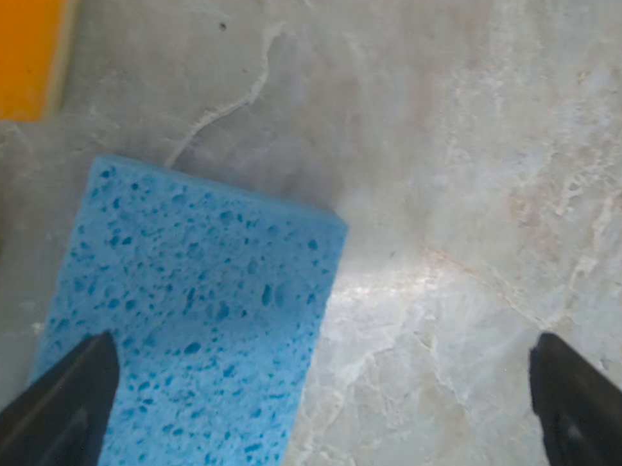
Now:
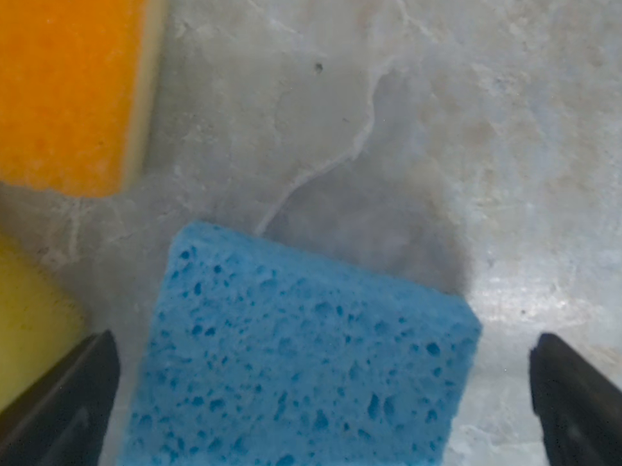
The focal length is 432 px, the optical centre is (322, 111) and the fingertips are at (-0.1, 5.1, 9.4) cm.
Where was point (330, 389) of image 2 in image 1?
[231, 283]
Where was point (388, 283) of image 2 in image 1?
[279, 200]
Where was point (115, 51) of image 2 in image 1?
out of view
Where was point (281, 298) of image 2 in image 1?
[190, 210]
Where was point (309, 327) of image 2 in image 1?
[214, 233]
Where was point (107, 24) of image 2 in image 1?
out of view
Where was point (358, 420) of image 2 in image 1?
[254, 307]
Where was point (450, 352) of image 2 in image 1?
[325, 246]
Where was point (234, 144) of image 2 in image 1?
[147, 88]
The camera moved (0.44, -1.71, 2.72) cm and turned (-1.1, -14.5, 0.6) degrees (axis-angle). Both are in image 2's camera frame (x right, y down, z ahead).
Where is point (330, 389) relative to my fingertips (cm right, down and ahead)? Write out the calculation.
Match in image 1: (231, 283)
Lens distortion: small
Corrected for the turn = (231, 283) rotated by (1.1, 14.5, -0.6) degrees = (344, 270)
Parallax in y = 270 - 389 = -119 px
Pixels from centre = 270 - 111 = 159 px
Depth = (focal length * move down - pixels from centre * move ahead) / parallax = (432 * (-1.71) - 159 * 2.72) / (-119) = (-738.72 - 432.48) / (-119) = -1171.2 / (-119) = 9.8 cm
Right of the camera ≈ 0.2 cm
Down from the camera ≈ 5.9 cm
From the fingertips = (right, down, depth) - fingertips = (0.2, 5.9, 9.8) - (-0.1, 5.1, 9.4) = (0.3, 0.8, 0.4) cm
Between the fingers? yes
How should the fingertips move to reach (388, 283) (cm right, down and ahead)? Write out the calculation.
Match in image 1: (279, 200)
Lens distortion: small
Corrected for the turn = (279, 200) rotated by (1.1, 14.5, -0.6) degrees = (390, 192)
Parallax in y = 192 - 283 = -91 px
Pixels from centre = 192 - 111 = 81 px
Depth = (focal length * move down - pixels from centre * move ahead) / parallax = (432 * (-1.71) - 81 * 2.72) / (-91) = (-738.72 - 220.32) / (-91) = -959.04 / (-91) = 10.5 cm
Right of the camera ≈ 1.6 cm
Down from the camera ≈ 3.9 cm
From the fingertips = (right, down, depth) - fingertips = (1.6, 3.9, 10.5) - (-0.1, 5.1, 9.4) = (1.7, -1.2, 1.1) cm
Between the fingers? maybe
